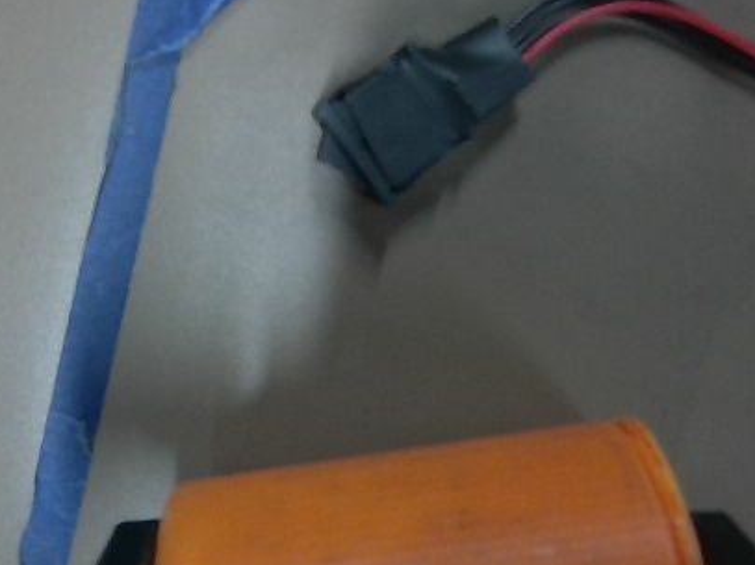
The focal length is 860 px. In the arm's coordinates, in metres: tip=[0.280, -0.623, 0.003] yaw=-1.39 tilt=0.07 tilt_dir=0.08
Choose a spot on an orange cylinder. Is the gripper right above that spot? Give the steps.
Orange cylinder: at (535, 549)
Spot straight below the gripper: (415, 537)
Offset right in the picture ≈ 0.015 m
Offset up in the picture ≈ 0.013 m
Picture right, in the arm's axes = (cos(yaw), sin(yaw)) = (cos(-1.39), sin(-1.39)) = (0.180, -0.984)
Picture up, in the arm's axes = (-sin(yaw), cos(yaw)) = (0.984, 0.180)
Move = offset right × picture right + offset up × picture up = 0.015 × (0.180, -0.984) + 0.013 × (0.984, 0.180) = (0.015, -0.012) m
Goal = tip + move = (0.280, -0.623) + (0.015, -0.012) = (0.295, -0.635) m
Length of the move = √(0.015² + (-0.012)²) = 0.019 m
Lined up (within 0.02 m)? 0.019 < 0.02, so yes
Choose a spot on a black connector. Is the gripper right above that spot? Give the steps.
Black connector: at (394, 123)
Spot straight below the gripper: (415, 537)
Offset right in the picture ≈ -0.003 m
Offset up in the picture ≈ 0.076 m
Picture right, in the arm's axes = (cos(yaw), sin(yaw)) = (cos(-1.39), sin(-1.39)) = (0.180, -0.984)
Picture up, in the arm's axes = (-sin(yaw), cos(yaw)) = (0.984, 0.180)
Move = offset right × picture right + offset up × picture up = -0.003 × (0.180, -0.984) + 0.076 × (0.984, 0.180) = (0.074, 0.017) m
Goal = tip + move = (0.280, -0.623) + (0.074, 0.017) = (0.354, -0.606) m
Length of the move = √(0.074² + 0.017²) = 0.076 m
Lined up (within 0.02 m)? 0.076 ≥ 0.02, so no
